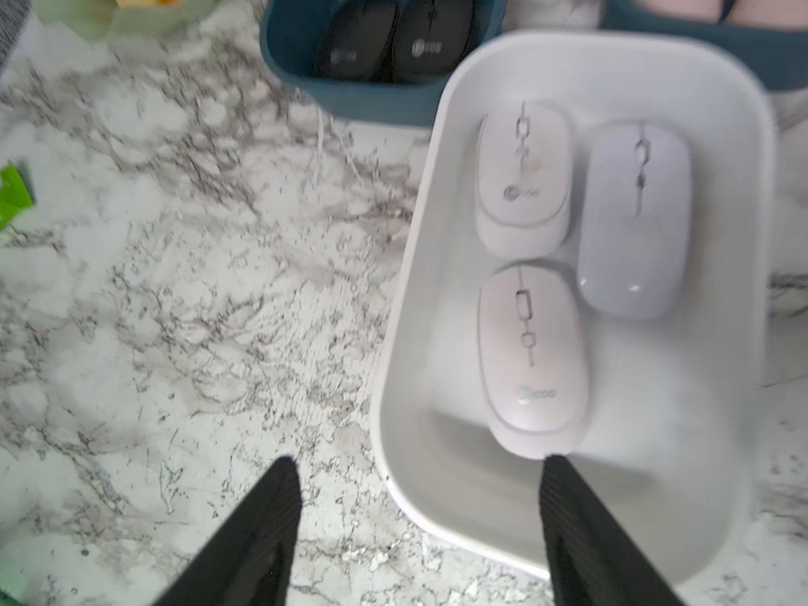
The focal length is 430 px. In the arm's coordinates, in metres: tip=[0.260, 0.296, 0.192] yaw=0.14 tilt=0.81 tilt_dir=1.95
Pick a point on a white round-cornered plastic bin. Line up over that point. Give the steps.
White round-cornered plastic bin: at (662, 458)
Going straight down, the gripper lands at: (496, 435)
Offset right in the picture ≈ 0.088 m
Offset up in the picture ≈ -0.011 m
Picture right, in the arm's axes = (cos(yaw), sin(yaw)) = (cos(0.14), sin(0.14)) = (0.990, 0.140)
Picture up, in the arm's axes = (-sin(yaw), cos(yaw)) = (-0.140, 0.990)
Move = offset right × picture right + offset up × picture up = 0.088 × (0.990, 0.140) + (-0.011) × (-0.140, 0.990) = (0.089, 0.001) m
New position = tip + move = (0.260, 0.296) + (0.089, 0.001) = (0.349, 0.297) m
Distance to move = √(0.089² + 0.001²) = 0.089 m
Lined up already (within 0.02 m)? 0.089 ≥ 0.02, so no
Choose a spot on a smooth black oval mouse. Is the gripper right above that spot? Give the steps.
Smooth black oval mouse: at (435, 25)
Going straight down, the gripper lands at: (496, 435)
Offset right in the picture ≈ -0.028 m
Offset up in the picture ≈ 0.249 m
Picture right, in the arm's axes = (cos(yaw), sin(yaw)) = (cos(0.14), sin(0.14)) = (0.990, 0.140)
Picture up, in the arm's axes = (-sin(yaw), cos(yaw)) = (-0.140, 0.990)
Move = offset right × picture right + offset up × picture up = -0.028 × (0.990, 0.140) + 0.249 × (-0.140, 0.990) = (-0.063, 0.243) m
New position = tip + move = (0.260, 0.296) + (-0.063, 0.243) = (0.197, 0.539) m
Distance to move = √((-0.063)² + 0.243²) = 0.251 m
Lined up (within 0.02 m)? 0.251 ≥ 0.02, so no
